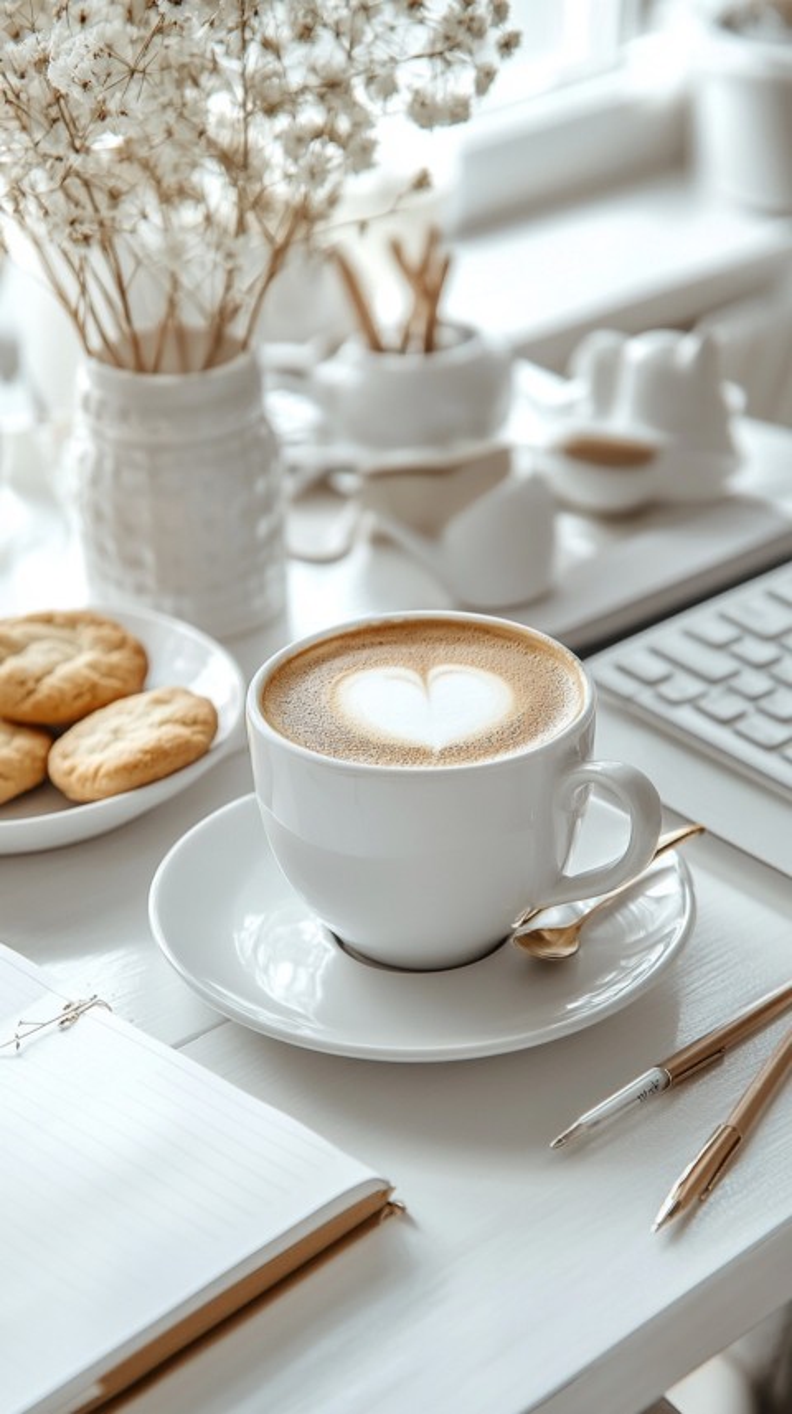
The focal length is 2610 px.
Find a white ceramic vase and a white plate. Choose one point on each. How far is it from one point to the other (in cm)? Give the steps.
White ceramic vase: pixel (179, 492), depth ≈ 93.7 cm
White plate: pixel (381, 1003), depth ≈ 73.8 cm
Gap across the image ≈ 17.8 cm
Depth gap = 93.7 - 73.8 = 19.9 cm
Distance = √(gap across the image² + depth gap²) = √(17.8² + 19.9²) = 26.7 cm
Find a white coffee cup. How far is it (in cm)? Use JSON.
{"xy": [443, 805], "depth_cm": 71.1}
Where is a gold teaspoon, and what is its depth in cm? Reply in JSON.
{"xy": [571, 931], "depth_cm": 75.7}
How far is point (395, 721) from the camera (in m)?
0.749
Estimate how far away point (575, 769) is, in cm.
72.9
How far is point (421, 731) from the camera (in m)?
0.744
